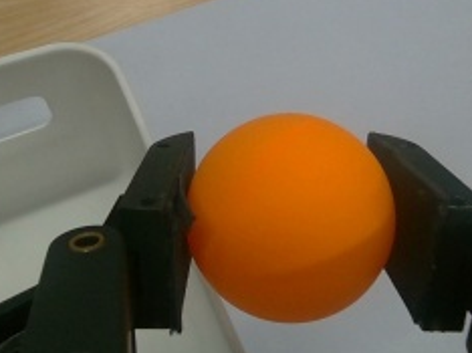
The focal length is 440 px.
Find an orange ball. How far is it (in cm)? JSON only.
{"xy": [291, 198], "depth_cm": 8.1}
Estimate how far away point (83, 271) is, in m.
0.065
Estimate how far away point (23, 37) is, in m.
0.305
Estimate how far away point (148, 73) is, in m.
0.278
